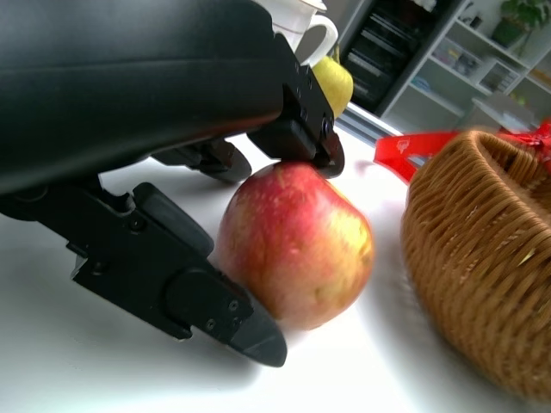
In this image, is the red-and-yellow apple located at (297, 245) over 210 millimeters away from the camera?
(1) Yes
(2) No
2
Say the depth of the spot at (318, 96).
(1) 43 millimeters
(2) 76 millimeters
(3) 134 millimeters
3
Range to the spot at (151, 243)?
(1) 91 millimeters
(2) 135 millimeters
1
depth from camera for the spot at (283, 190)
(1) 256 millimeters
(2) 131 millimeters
2
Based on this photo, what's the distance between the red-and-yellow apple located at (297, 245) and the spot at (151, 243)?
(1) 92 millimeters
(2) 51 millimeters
2
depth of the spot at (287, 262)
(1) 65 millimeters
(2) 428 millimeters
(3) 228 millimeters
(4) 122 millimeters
4
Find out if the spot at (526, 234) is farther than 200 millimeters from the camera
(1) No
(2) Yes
1
